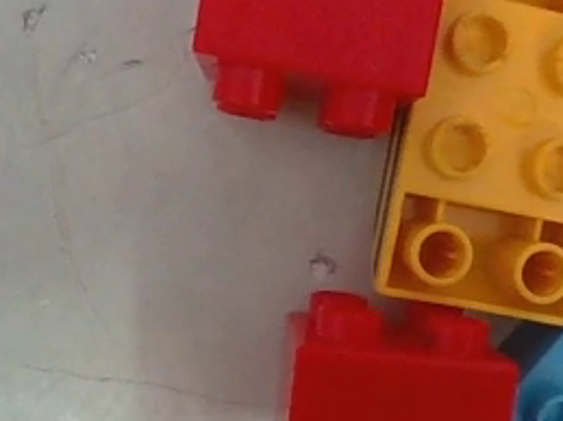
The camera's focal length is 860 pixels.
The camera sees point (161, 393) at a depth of 14.6 cm.
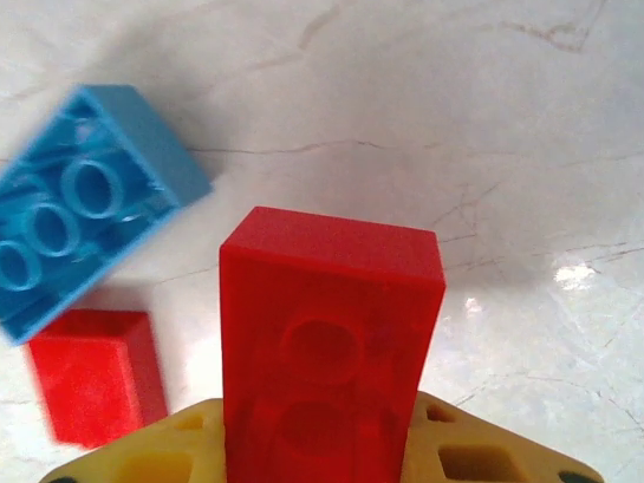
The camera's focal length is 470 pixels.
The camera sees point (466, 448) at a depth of 7.0 cm.
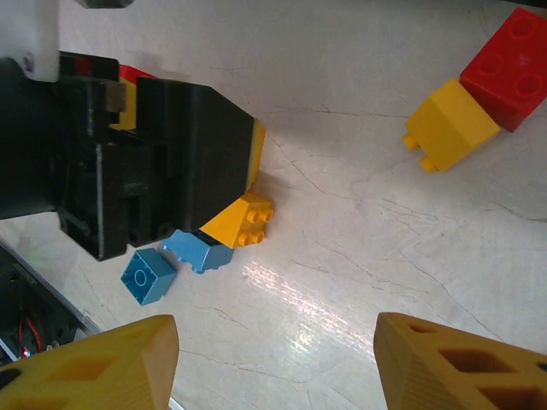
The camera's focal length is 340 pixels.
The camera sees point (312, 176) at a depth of 21.7 cm.
